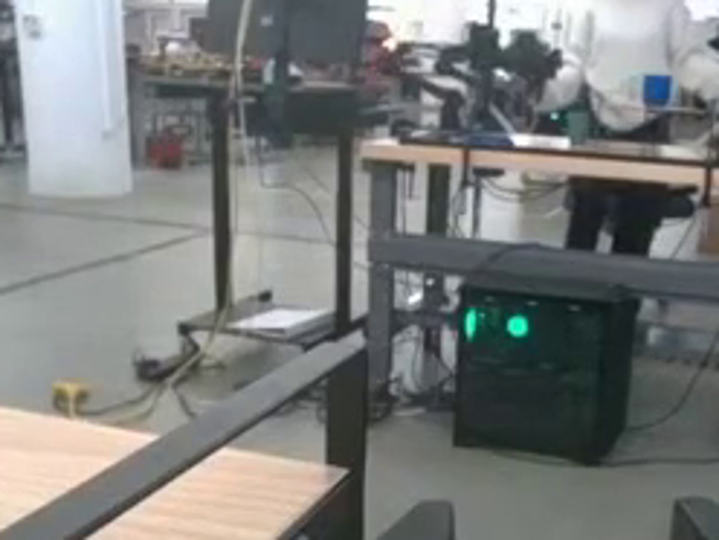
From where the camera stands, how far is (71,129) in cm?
482.0

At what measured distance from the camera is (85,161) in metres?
4.855

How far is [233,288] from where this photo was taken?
3631 mm

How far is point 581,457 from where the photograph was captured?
250.2 centimetres

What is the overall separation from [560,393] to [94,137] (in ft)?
10.198

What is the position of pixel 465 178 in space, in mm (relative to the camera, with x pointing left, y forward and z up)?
(-291, 2581, 243)

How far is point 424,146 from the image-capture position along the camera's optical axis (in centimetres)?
251.0

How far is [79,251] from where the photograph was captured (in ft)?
13.818

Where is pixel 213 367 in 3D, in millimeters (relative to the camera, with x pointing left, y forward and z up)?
(434, 2911, -299)

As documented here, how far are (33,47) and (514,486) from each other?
3426 mm

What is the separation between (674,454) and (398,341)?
0.907 m

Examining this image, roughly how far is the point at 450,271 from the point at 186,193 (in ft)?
9.787

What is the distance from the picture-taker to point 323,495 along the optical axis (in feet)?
0.757

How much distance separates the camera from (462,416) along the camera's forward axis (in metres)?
2.642

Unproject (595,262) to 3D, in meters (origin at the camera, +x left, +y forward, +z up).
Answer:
(-0.632, 2.485, 0.019)

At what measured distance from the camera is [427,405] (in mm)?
2858
